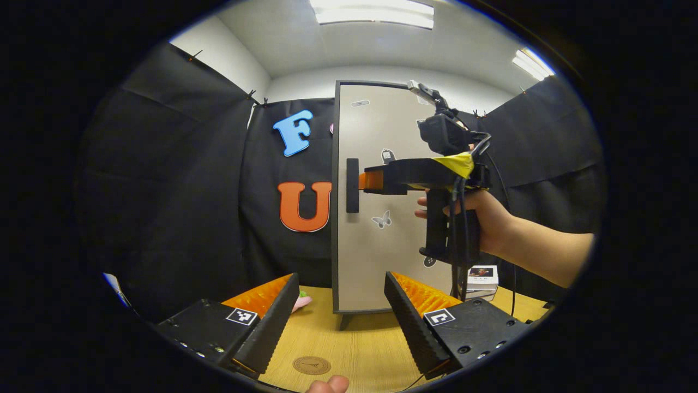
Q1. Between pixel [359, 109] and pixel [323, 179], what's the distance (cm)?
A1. 51.3 centimeters

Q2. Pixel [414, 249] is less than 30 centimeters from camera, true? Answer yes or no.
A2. no

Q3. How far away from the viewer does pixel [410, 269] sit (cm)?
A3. 42.1 centimeters

